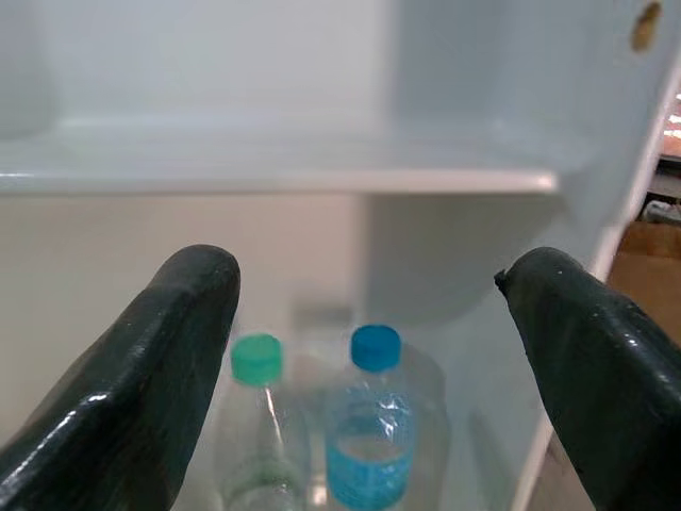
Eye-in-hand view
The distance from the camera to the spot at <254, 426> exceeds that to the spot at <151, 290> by 8.7 in.
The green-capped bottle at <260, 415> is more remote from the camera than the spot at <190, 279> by 8.4 in.
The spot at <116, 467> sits 2.2 in from the camera.
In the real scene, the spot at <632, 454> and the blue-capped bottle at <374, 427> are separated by 8.1 in, point to point.
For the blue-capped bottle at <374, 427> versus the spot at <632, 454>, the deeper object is the blue-capped bottle at <374, 427>.
